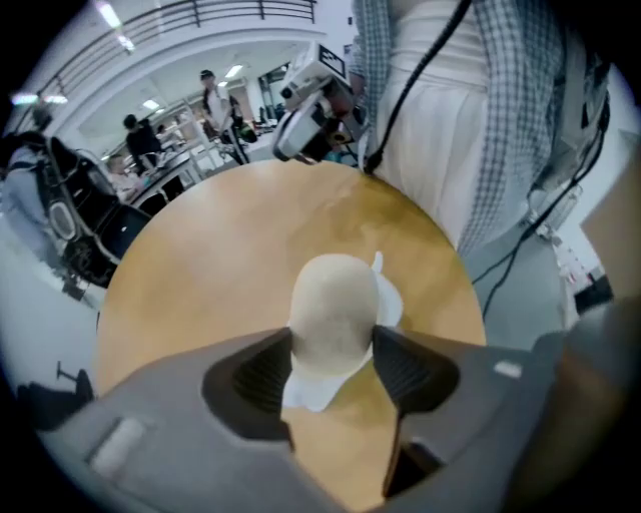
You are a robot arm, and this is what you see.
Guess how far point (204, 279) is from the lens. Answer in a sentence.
The depth is 19.5 cm.

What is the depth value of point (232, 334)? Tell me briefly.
Looks like 15.3 cm.

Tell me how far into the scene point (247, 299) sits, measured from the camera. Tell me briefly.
Maybe 17.5 cm.

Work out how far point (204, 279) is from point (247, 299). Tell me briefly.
roughly 9.1 cm

